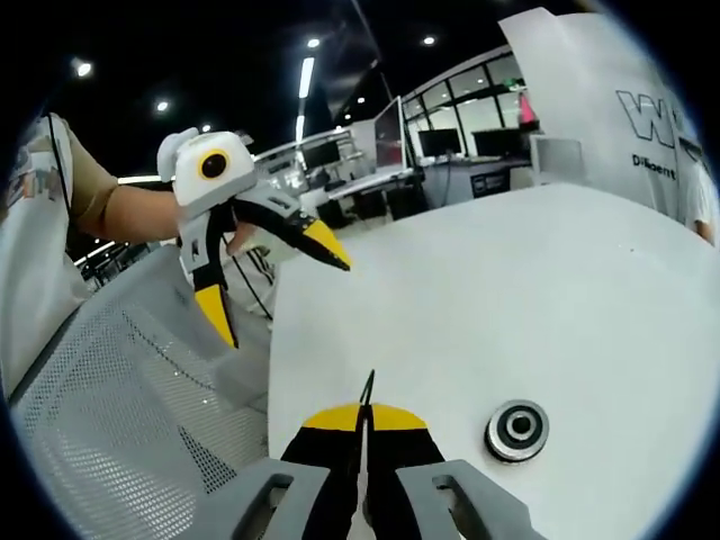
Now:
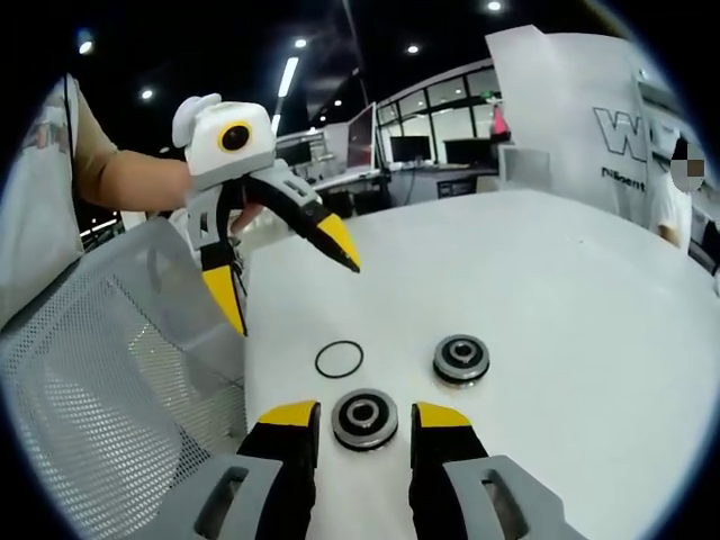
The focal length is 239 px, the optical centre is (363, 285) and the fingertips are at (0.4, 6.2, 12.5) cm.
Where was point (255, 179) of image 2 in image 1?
[241, 200]
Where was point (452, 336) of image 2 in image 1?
[508, 403]
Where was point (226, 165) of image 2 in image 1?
[210, 192]
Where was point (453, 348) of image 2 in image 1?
[511, 421]
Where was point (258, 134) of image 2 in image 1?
[234, 159]
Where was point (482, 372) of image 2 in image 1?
[537, 451]
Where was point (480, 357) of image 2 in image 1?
[540, 432]
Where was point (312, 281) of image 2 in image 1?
[334, 294]
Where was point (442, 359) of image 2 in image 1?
[495, 434]
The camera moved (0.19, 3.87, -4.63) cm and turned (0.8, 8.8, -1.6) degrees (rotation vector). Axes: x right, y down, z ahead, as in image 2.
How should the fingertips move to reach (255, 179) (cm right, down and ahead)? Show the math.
In image 1: (241, 200)
Lens distortion: too large to triangulate
Depth ≈ 17.3 cm
Right of the camera ≈ -9.1 cm
Down from the camera ≈ -9.0 cm
From the fingertips = (right, down, depth) − fingertips = (-9.1, -9.0, 17.3) − (0.4, 6.2, 12.5) = (-9.5, -15.2, 4.8) cm
Between the fingers? no
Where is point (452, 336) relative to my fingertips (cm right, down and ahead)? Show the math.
In image 1: (508, 403)
Lens distortion: too large to triangulate
Depth ≈ 17.6 cm
Right of the camera ≈ 7.1 cm
Down from the camera ≈ 4.0 cm
From the fingertips = (right, down, depth) − fingertips = (7.1, 4.0, 17.6) − (0.4, 6.2, 12.5) = (6.7, -2.2, 5.1) cm
Between the fingers? no
